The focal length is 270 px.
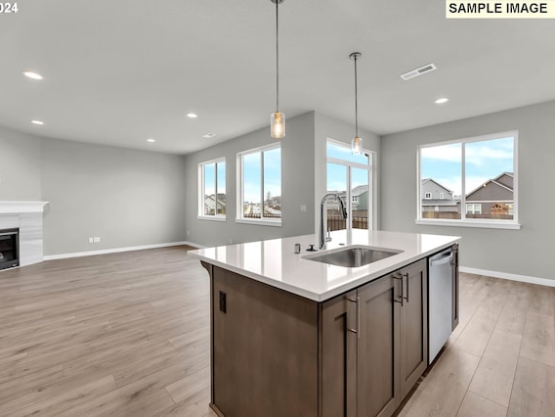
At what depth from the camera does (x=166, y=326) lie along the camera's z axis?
8.99 feet

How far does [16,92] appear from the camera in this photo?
146 inches

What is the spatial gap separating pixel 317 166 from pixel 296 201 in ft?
2.25

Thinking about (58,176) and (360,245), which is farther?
(58,176)

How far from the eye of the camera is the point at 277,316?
1.20m

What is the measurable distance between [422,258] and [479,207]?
3.74 metres

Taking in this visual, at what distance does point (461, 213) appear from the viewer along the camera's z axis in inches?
185

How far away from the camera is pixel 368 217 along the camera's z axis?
562cm

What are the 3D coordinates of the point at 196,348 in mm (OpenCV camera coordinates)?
(-673, 1179, 2321)

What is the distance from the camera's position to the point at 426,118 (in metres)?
4.63

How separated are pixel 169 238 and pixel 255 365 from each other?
7303 mm

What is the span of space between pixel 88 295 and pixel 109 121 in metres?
3.02

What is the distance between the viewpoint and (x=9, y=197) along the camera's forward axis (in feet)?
18.0

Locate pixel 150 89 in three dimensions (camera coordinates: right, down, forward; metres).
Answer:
(-1.63, -1.54, 3.60)

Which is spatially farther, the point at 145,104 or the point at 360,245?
the point at 145,104

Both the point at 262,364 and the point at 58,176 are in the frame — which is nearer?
the point at 262,364

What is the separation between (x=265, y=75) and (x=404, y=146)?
139 inches

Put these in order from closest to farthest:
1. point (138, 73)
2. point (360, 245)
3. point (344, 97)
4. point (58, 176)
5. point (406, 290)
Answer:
1. point (406, 290)
2. point (360, 245)
3. point (138, 73)
4. point (344, 97)
5. point (58, 176)

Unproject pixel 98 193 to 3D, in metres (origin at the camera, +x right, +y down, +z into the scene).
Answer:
(-4.32, -0.37, 6.75)

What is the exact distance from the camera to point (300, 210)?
460cm

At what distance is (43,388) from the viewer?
1857 millimetres

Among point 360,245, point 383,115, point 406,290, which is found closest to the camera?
point 406,290

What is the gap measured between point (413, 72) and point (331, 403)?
328 cm
